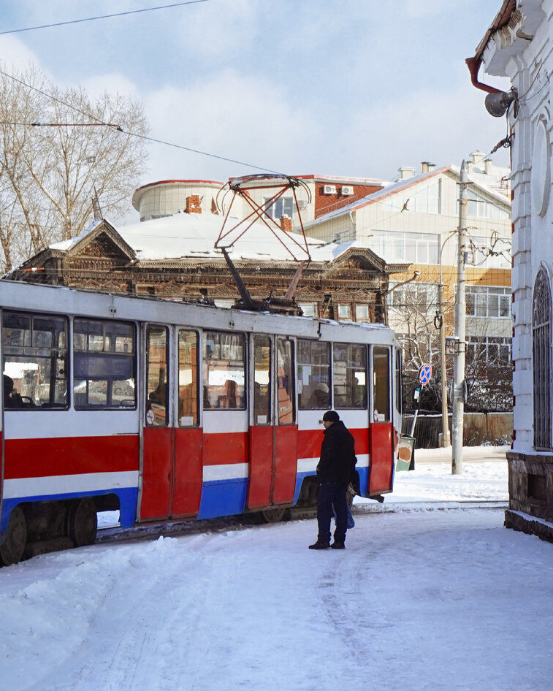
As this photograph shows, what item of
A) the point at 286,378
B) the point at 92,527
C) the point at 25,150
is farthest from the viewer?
the point at 25,150

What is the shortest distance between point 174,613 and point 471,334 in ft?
178

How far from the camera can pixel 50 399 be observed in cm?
1246

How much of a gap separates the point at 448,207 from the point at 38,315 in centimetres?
5764

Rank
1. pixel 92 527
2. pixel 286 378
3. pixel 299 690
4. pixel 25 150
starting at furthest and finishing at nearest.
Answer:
pixel 25 150 → pixel 286 378 → pixel 92 527 → pixel 299 690

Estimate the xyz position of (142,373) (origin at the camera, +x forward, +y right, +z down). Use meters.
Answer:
(13.93, -1.61, 0.34)

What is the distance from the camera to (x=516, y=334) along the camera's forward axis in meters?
16.2

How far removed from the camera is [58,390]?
12577 millimetres

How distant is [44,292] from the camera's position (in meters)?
12.4

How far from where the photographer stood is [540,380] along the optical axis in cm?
1518

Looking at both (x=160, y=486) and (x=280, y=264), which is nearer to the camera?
(x=160, y=486)

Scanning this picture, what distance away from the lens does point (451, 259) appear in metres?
67.7

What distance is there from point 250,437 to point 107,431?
10.5ft

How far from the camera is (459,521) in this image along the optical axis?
17125 mm

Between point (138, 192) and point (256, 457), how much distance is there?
52.8m

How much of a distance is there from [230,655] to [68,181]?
124 ft

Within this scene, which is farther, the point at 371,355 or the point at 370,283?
the point at 370,283

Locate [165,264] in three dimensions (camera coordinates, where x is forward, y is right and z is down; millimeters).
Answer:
(43883, -4205, -3058)

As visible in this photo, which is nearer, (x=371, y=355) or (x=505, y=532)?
(x=505, y=532)

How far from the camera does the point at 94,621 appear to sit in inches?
331

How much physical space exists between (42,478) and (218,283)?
3281 centimetres

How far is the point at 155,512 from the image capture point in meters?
14.1

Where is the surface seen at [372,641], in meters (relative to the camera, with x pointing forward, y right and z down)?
(7.86, 0.64, 1.99)
